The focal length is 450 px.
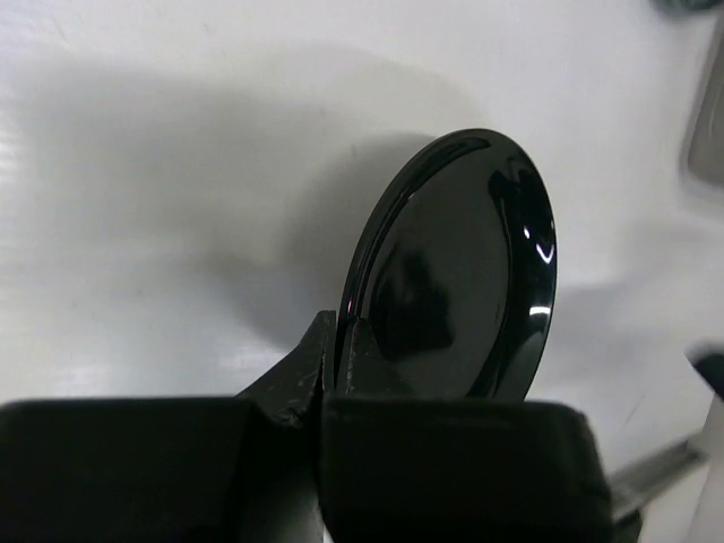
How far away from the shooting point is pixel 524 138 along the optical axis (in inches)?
10.58

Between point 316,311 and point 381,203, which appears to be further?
point 316,311

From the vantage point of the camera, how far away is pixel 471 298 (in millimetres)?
203

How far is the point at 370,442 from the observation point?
0.032 m

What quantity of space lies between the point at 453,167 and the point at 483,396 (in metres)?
0.111

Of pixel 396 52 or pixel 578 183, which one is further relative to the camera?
pixel 578 183

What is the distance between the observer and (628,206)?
352mm

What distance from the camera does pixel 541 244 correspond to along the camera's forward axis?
219 millimetres

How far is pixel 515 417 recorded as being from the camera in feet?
0.108

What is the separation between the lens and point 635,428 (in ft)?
1.540

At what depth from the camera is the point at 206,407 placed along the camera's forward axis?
0.110 feet

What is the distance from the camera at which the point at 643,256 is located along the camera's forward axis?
0.385 m

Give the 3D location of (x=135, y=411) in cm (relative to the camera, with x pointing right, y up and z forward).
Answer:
(-1.7, -1.0, 3.3)

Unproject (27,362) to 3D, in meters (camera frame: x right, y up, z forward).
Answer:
(-0.120, -0.031, 0.158)

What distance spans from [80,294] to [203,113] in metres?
0.081

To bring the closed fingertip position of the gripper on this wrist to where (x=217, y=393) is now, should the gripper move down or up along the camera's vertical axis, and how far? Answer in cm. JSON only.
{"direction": "down", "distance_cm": 3.7}

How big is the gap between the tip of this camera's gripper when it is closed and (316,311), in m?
0.071

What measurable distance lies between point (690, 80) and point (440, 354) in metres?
0.343

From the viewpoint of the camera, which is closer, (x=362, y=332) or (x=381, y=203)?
(x=362, y=332)

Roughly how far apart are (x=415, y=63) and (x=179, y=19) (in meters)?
0.109

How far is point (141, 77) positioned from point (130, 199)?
43mm

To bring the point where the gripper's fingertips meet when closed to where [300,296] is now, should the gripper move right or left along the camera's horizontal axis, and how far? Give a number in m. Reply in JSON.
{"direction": "left", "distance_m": 0.023}

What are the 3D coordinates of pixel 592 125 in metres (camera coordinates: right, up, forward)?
(0.158, 0.103, 0.302)

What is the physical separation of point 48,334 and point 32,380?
0.060ft

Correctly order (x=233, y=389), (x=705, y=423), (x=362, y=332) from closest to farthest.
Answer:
1. (x=362, y=332)
2. (x=233, y=389)
3. (x=705, y=423)

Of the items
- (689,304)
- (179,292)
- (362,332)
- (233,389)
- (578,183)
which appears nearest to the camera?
(362,332)

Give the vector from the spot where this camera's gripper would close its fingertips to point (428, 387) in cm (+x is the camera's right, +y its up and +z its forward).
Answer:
(3.5, -3.1, 4.2)
